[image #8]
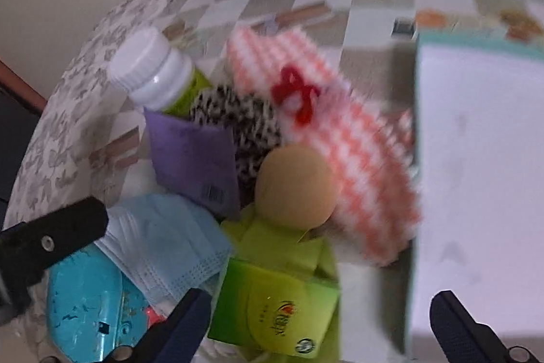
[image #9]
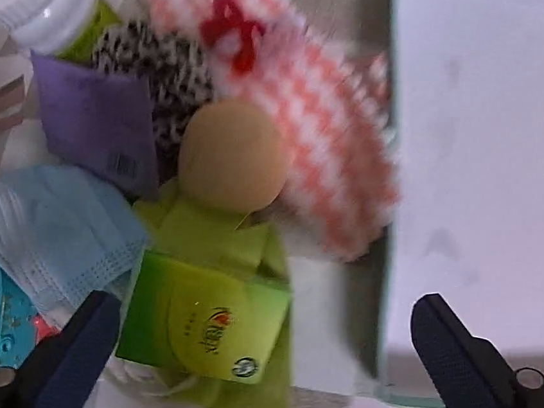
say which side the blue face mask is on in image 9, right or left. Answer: left
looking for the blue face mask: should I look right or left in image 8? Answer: left
